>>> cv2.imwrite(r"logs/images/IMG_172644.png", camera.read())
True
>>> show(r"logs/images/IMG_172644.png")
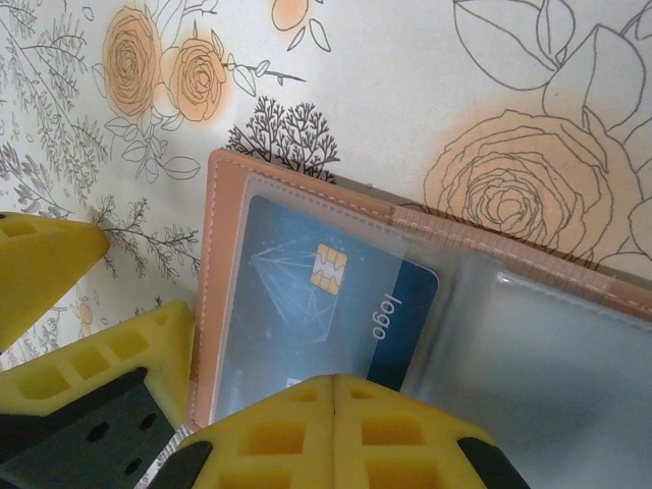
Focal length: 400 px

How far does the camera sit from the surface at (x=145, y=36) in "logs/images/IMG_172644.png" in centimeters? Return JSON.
{"value_cm": 14.3}
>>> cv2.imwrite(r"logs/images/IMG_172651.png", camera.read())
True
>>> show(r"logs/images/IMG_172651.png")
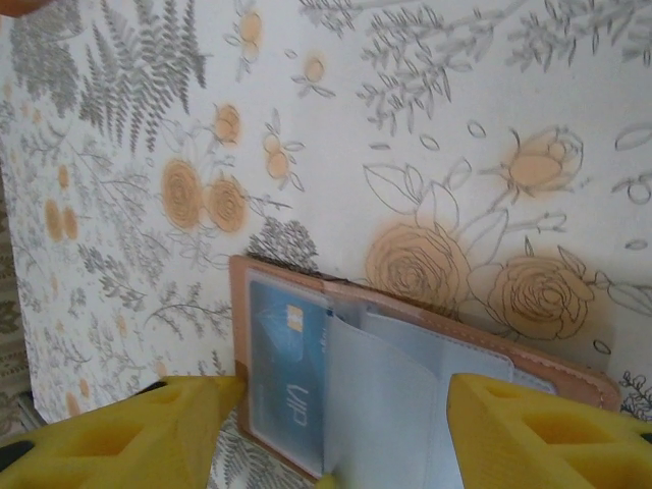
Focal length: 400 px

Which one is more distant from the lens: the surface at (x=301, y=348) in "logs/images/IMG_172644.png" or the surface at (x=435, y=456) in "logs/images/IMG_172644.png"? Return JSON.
{"value": "surface at (x=301, y=348) in \"logs/images/IMG_172644.png\""}
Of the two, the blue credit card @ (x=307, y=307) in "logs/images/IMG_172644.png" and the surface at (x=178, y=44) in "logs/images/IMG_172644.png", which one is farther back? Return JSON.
{"value": "surface at (x=178, y=44) in \"logs/images/IMG_172644.png\""}
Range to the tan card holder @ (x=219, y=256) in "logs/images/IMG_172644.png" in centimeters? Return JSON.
{"value_cm": 12.5}
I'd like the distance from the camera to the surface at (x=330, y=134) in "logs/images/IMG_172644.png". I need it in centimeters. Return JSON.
{"value_cm": 10.5}
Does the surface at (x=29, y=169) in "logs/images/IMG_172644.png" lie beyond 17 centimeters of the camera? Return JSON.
{"value": true}
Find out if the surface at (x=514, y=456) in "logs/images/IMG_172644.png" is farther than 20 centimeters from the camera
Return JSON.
{"value": false}
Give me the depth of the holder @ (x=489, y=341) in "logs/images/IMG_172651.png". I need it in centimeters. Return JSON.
{"value_cm": 12.4}
